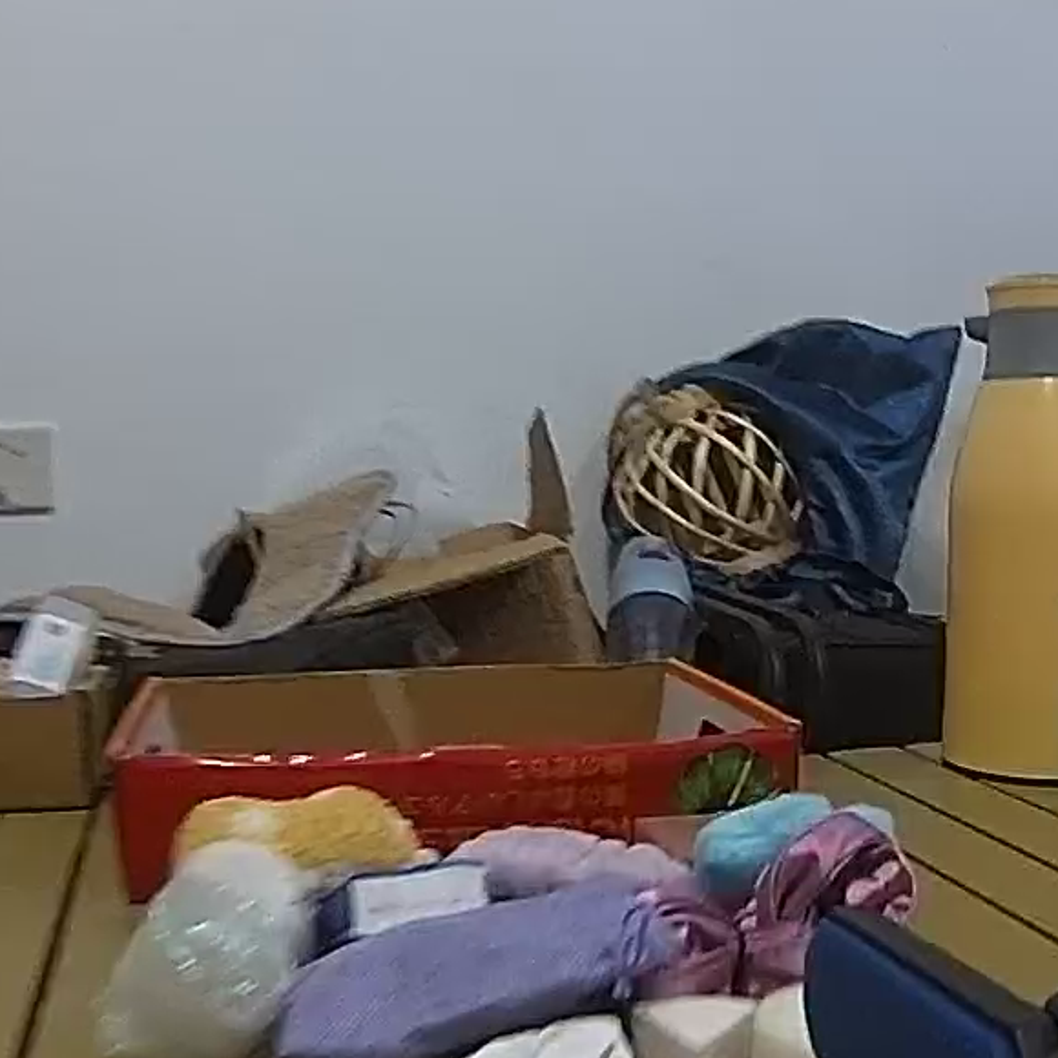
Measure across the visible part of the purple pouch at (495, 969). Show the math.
Physical span ~ 13.9 cm
Opposite edges: (278, 1037), (667, 917)
Apparent span = sqrt((667 - 278)**2 + (1037 - 917)**2) = 407 px
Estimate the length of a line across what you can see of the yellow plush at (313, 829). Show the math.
Physical span ~ 10.0 cm
Opposite edges: (179, 829), (413, 829)
Apparent span = 413 - 179 = 234 px
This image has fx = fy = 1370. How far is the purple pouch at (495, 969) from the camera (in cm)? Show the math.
Depth = focal length * physical span / apparent span = 1370 * 13.9 / 407 = 46.8 cm
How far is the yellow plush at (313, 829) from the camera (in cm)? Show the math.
Depth = focal length * physical span / apparent span = 1370 * 10.0 / 234 = 58.5 cm
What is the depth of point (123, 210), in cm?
137.7
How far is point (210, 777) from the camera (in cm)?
62.0
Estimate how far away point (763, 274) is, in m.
1.463
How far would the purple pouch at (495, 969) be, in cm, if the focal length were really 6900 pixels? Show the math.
Depth = focal length * physical span / apparent span = 6900 * 13.9 / 407 = 235.7 cm
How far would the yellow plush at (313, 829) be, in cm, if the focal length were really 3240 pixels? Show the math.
Depth = focal length * physical span / apparent span = 3240 * 10.0 / 234 = 138.5 cm
